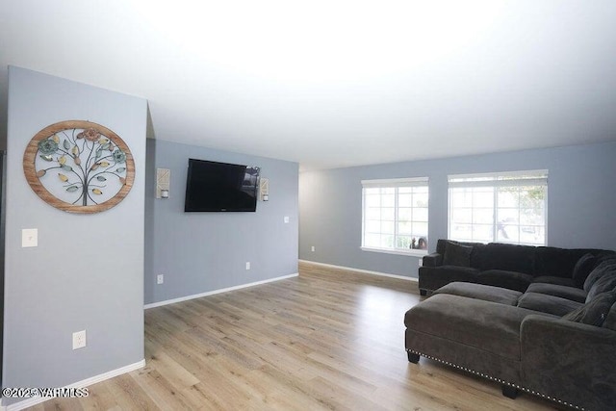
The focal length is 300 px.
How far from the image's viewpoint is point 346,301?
15.1 ft

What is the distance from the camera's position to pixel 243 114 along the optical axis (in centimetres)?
315

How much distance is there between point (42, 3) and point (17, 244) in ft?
5.28

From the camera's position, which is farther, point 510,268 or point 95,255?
point 510,268

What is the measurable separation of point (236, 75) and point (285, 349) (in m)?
2.56

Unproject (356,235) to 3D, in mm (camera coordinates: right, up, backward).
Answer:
(1103, -677, -6812)

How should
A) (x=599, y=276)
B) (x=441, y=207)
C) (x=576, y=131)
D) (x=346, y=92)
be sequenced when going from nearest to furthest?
(x=346, y=92) < (x=599, y=276) < (x=576, y=131) < (x=441, y=207)

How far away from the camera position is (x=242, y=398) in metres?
2.24

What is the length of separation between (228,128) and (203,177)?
122cm

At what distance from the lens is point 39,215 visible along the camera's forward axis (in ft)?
7.27

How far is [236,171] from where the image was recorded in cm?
503

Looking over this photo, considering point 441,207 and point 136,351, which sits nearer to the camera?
point 136,351

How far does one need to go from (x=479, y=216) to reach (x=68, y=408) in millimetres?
5863

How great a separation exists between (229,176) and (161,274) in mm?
1804

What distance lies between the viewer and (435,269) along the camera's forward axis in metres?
4.84

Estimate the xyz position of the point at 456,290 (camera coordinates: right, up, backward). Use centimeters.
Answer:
(174, -99, -351)

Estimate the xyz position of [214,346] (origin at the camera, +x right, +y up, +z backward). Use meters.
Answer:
(-0.97, -1.45, -3.09)

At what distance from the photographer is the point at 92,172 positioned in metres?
2.44

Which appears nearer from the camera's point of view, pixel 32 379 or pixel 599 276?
pixel 32 379

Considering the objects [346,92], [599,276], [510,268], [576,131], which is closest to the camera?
[346,92]

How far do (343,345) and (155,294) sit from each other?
2.83 m

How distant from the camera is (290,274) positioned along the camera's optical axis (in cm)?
626

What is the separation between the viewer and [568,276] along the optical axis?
4090 millimetres
